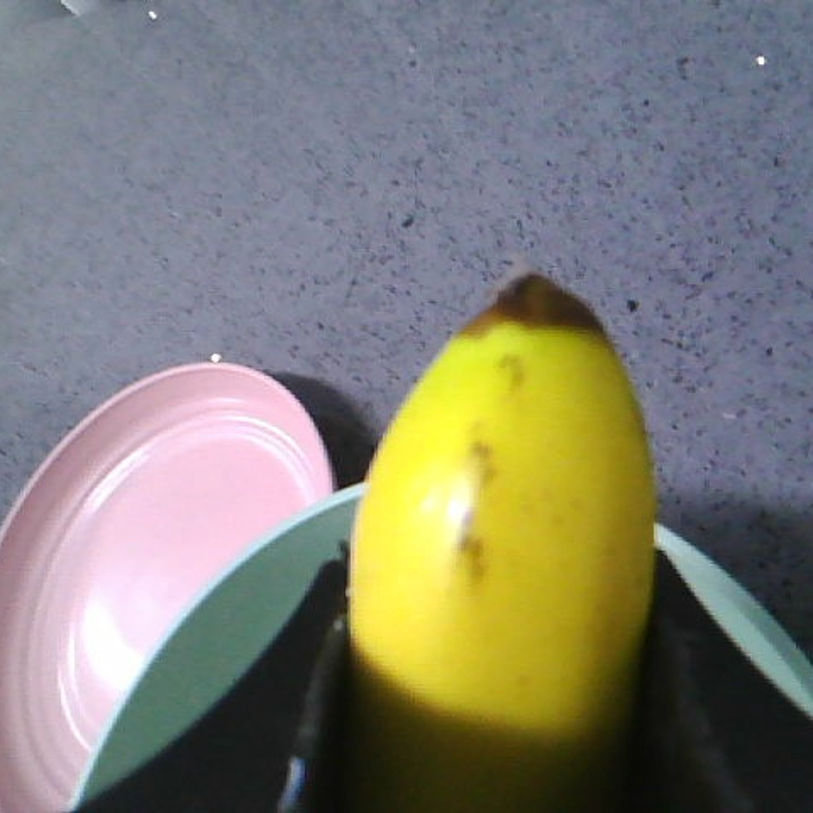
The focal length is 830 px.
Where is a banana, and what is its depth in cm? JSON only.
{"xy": [503, 551], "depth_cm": 8.0}
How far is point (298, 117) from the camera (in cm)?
47.7
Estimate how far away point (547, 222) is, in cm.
35.3
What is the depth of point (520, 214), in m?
0.363
